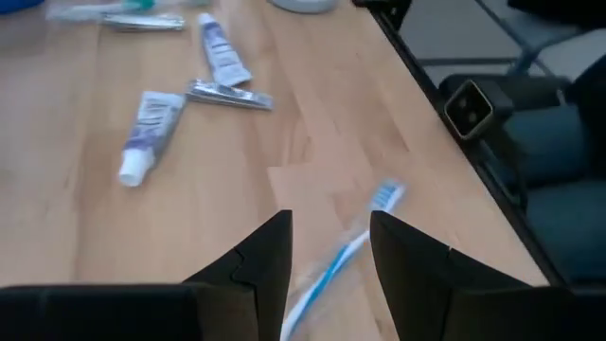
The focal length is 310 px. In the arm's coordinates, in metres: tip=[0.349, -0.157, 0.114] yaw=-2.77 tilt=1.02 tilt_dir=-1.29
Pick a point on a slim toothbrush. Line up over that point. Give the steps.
Slim toothbrush: pixel (390, 192)
Where the gripper would land: (296, 309)
Offset right in the picture ≈ 0.078 m
Offset up in the picture ≈ 0.094 m
Picture right, in the arm's axes = (cos(yaw), sin(yaw)) = (cos(-2.77), sin(-2.77)) = (-0.932, -0.363)
Picture up, in the arm's axes = (-sin(yaw), cos(yaw)) = (0.363, -0.932)
Move = offset right × picture right + offset up × picture up = 0.078 × (-0.932, -0.363) + 0.094 × (0.363, -0.932) = (-0.039, -0.116) m
Target = tip + move = (0.349, -0.157) + (-0.039, -0.116) = (0.310, -0.273) m
Distance to move = √((-0.039)² + (-0.116)²) = 0.122 m
Lined up already (within 0.02 m)? 0.122 ≥ 0.02, so no
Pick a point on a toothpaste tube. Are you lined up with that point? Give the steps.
Toothpaste tube: pixel (230, 72)
Where the gripper would land: (296, 309)
Offset right in the picture ≈ -0.073 m
Offset up in the picture ≈ 0.212 m
Picture right, in the arm's axes = (cos(yaw), sin(yaw)) = (cos(-2.77), sin(-2.77)) = (-0.932, -0.363)
Picture up, in the arm's axes = (-sin(yaw), cos(yaw)) = (0.363, -0.932)
Move = offset right × picture right + offset up × picture up = -0.073 × (-0.932, -0.363) + 0.212 × (0.363, -0.932) = (0.145, -0.171) m
Target = tip + move = (0.349, -0.157) + (0.145, -0.171) = (0.494, -0.328) m
Distance to move = √(0.145² + (-0.171)²) = 0.224 m
Lined up (within 0.02 m)? 0.224 ≥ 0.02, so no
